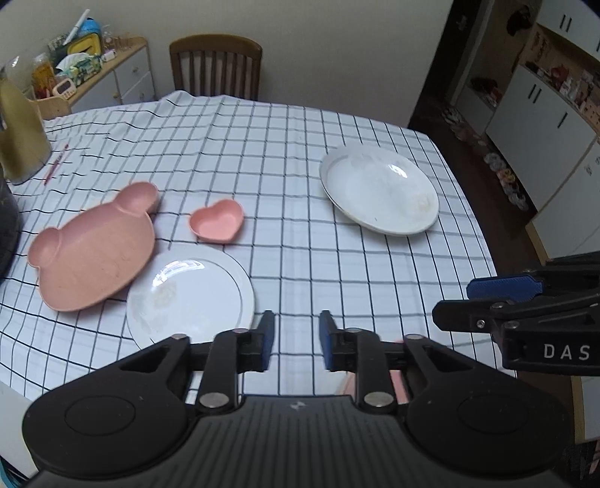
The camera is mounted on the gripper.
I'd like the distance from the camera to the table at (300, 149). [centimetres] Number only. -> 49.9
Camera-to-spot at (279, 105) range, in centimetres? Number only. -> 58.7
Measure the spot at (158, 167) to the table at (300, 149), straight line. [centimetres] Number only. -> 26.0
How far is the spot at (385, 203) beyond the spot at (112, 346) as seen from the camera, in centimetres? Number only. -> 17.2
What's the camera depth reading for the spot at (158, 167), in centimetres? Number only. -> 43.9
Say which is nearer to the lens: the spot at (165, 357) or the spot at (205, 225). -> spot at (165, 357)
